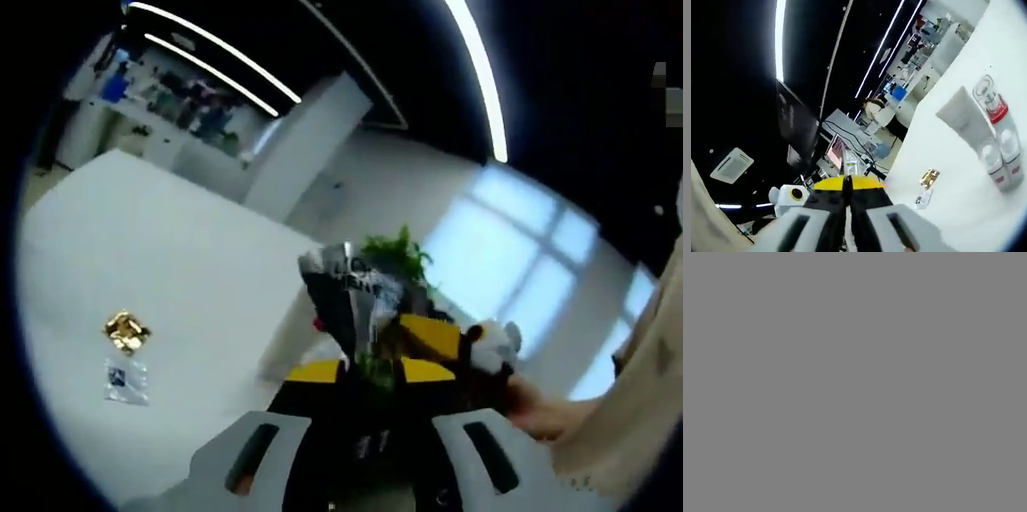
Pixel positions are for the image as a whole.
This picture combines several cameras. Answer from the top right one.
(1) The spot at pixel (x=937, y=120) and the spot at pixel (x=764, y=82): which of them is farther from the lens? Answer in JSON.
Solution: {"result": "spot at pixel (x=764, y=82)"}
(2) The spot at pixel (x=882, y=133) and the spot at pixel (x=914, y=101): which of them is farther from the lens? Answer in JSON.
Solution: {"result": "spot at pixel (x=882, y=133)"}
(3) The spot at pixel (x=940, y=145) and the spot at pixel (x=895, y=143): which of them is farther from the lens? Answer in JSON.
Solution: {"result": "spot at pixel (x=895, y=143)"}
(4) please estimate depth for the spot at pixel (x=832, y=185)
[metres] Answer in JSON.
Solution: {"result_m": 0.09}
